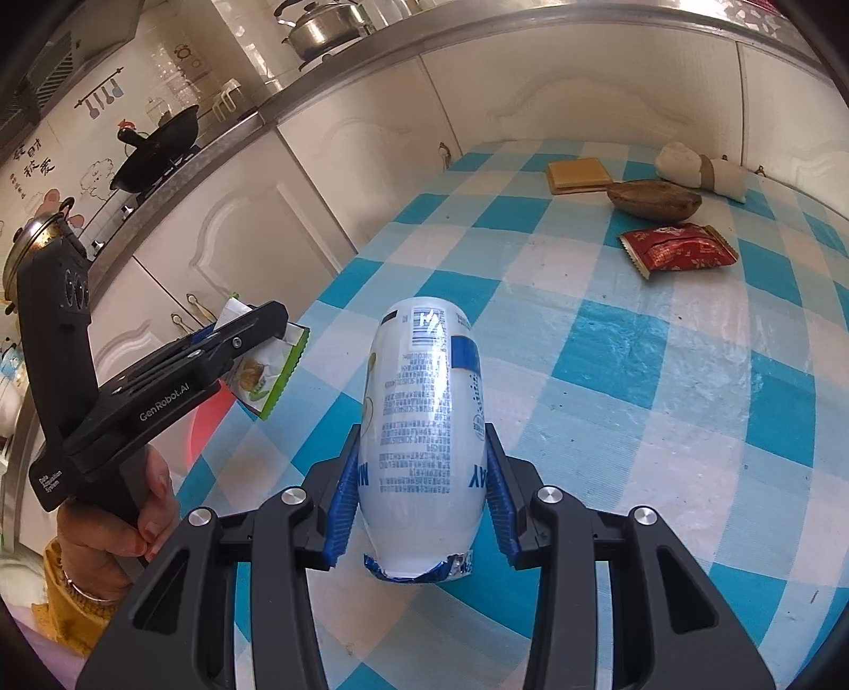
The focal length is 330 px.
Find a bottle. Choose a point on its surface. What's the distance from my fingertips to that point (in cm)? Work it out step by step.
Where the fingertips would meet: pixel (429, 442), depth ≈ 12.9 cm
Bottle: pixel (423, 456), depth ≈ 8.5 cm
Ahead = object depth − fingertip depth = 8.5 − 12.9 = -4.4 cm
Right of the fingertips ≈ -0.2 cm
Down from the fingertips ≈ -0.9 cm
Distance = √(ahead² + right² + down²) = √((-4.4)² + (-0.2)² + (-0.9)²) = 4.5 cm
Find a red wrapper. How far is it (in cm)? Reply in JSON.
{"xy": [688, 245], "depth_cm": 14.7}
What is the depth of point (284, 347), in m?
0.173
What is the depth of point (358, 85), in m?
0.388
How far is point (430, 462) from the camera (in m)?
0.084
